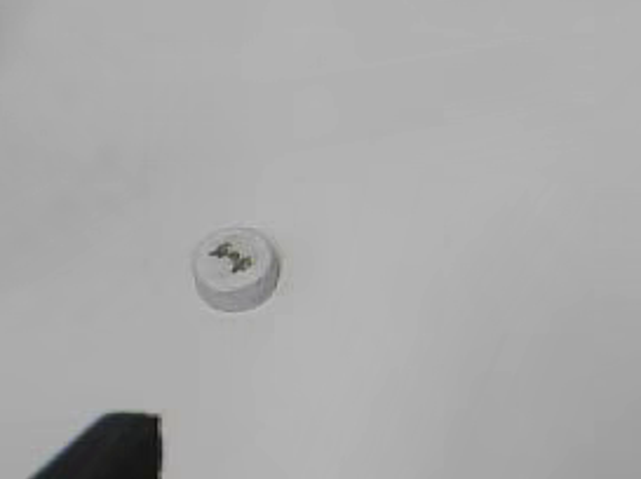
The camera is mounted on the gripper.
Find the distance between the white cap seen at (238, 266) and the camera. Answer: 41.2 cm
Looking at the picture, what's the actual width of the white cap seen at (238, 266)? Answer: 3.0 cm
